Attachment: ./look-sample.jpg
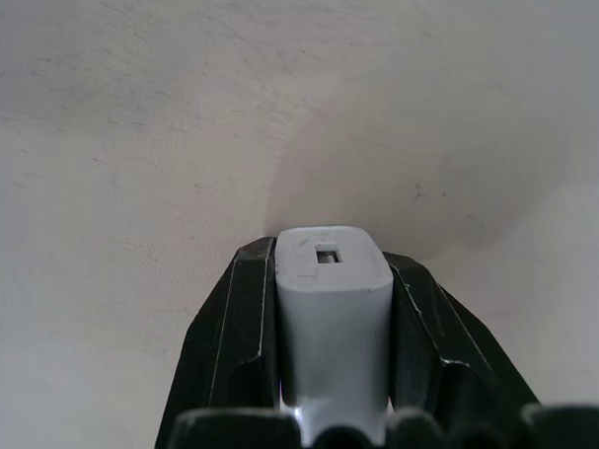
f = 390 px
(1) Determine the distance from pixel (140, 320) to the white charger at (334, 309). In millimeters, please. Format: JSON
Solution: {"result_mm": 68}
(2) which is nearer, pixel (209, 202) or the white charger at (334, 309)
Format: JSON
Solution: {"result": "white charger at (334, 309)"}
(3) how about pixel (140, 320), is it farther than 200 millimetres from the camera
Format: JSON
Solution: {"result": false}
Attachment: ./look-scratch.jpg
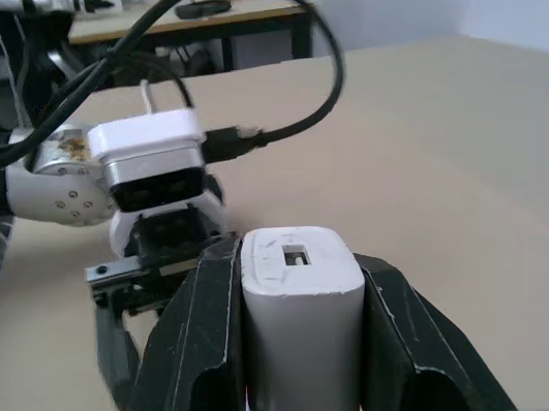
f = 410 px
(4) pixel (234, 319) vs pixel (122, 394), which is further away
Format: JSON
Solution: {"result": "pixel (122, 394)"}
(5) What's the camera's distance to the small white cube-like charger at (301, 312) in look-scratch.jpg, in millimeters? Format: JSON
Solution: {"result_mm": 69}
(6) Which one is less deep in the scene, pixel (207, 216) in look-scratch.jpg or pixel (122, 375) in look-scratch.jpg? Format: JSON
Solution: {"result": "pixel (122, 375) in look-scratch.jpg"}
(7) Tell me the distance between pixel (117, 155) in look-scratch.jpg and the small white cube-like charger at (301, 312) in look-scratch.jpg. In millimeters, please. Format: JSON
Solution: {"result_mm": 131}
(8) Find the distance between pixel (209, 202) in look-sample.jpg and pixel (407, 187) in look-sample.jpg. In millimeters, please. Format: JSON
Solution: {"result_mm": 49}
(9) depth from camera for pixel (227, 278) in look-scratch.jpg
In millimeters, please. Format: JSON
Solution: {"result_mm": 73}
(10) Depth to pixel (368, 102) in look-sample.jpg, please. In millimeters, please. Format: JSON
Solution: {"result_mm": 89}
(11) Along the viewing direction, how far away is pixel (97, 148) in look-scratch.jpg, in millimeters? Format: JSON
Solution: {"result_mm": 171}
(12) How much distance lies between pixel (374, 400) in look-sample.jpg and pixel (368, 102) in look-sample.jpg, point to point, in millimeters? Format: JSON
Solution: {"result_mm": 64}
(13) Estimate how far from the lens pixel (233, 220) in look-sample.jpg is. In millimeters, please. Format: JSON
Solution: {"result_mm": 100}
